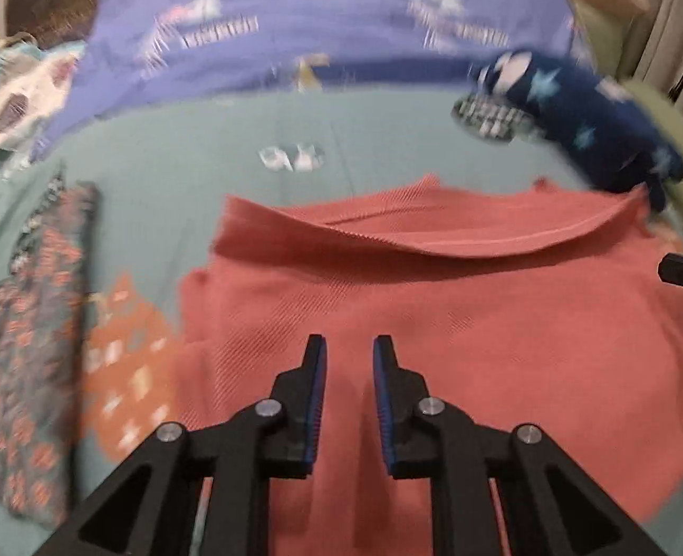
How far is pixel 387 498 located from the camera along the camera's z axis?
111 mm

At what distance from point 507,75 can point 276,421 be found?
0.487 metres

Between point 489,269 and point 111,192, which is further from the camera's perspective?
point 111,192

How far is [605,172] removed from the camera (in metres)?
0.240

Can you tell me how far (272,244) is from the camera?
6.50 inches

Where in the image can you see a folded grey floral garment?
(32,354)

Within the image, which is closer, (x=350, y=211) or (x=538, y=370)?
(x=538, y=370)

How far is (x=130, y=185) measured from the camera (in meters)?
0.240

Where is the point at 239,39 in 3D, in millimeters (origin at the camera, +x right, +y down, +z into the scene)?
(-190, -430, 451)

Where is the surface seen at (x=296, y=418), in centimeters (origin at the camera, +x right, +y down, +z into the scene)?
(-1.2, 3.7, 7.8)

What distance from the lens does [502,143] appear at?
272mm

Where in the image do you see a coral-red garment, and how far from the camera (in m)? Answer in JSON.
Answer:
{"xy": [470, 333], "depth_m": 0.156}

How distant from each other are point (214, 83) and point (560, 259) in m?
0.508

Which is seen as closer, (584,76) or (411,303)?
(411,303)

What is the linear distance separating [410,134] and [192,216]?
19.1 cm

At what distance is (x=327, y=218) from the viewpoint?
19.2 cm

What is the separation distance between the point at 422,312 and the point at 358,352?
0.040 metres

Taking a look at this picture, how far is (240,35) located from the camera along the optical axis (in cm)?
45.6

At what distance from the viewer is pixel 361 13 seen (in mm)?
486
